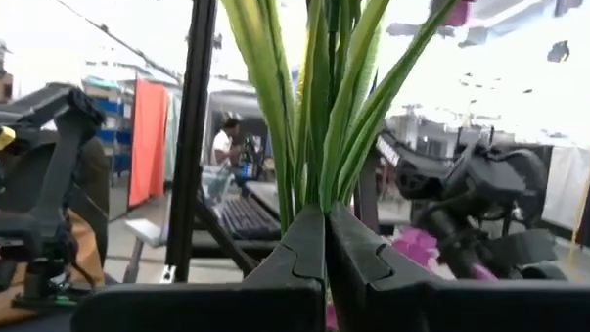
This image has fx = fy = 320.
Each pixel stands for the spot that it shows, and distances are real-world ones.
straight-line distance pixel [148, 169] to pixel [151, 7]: 1.9 m.
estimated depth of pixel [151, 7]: 3.7 m.
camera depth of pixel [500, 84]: 3.6 m.
